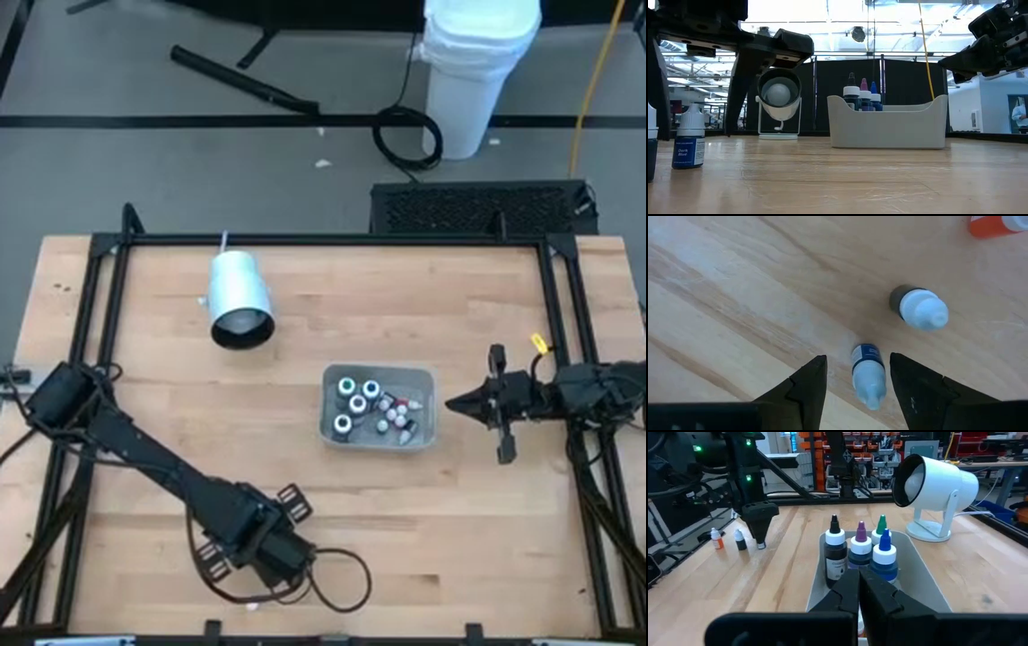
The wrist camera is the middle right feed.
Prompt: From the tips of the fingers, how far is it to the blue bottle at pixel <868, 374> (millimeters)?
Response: My estimate: 17mm.

